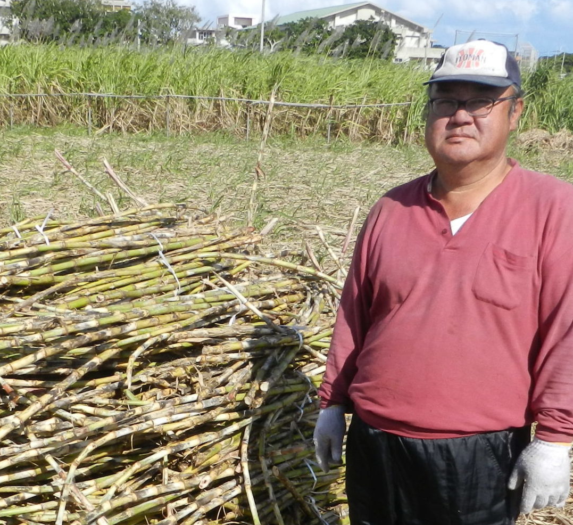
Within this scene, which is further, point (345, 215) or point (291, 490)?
point (345, 215)

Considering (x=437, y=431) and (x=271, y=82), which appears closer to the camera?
(x=437, y=431)

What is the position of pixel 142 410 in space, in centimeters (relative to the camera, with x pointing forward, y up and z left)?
(200, -41, 40)

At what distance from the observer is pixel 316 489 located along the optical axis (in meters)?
2.44

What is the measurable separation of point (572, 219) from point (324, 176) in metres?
5.57

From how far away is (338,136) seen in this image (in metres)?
10.3

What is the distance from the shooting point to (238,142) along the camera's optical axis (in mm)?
9000

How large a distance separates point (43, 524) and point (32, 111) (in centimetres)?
862

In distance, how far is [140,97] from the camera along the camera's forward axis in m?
9.67

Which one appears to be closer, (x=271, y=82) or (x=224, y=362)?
(x=224, y=362)

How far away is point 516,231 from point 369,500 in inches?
28.0

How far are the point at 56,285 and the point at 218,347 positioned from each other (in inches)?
20.9

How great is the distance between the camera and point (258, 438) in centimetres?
228

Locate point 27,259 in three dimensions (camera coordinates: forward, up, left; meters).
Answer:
(2.21, 0.01, 0.79)

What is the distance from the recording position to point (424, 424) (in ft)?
5.09

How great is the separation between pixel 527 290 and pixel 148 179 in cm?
509

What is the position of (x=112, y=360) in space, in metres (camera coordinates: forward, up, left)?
(2.15, -0.29, 0.52)

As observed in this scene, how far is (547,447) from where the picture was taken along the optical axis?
1.48 metres

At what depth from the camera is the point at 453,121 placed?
159cm

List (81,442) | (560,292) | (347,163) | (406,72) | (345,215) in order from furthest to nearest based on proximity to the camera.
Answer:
(406,72) → (347,163) → (345,215) → (81,442) → (560,292)

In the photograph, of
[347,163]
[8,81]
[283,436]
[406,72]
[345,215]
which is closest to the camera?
[283,436]

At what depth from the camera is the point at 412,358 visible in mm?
1579

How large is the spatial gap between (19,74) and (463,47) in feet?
30.0
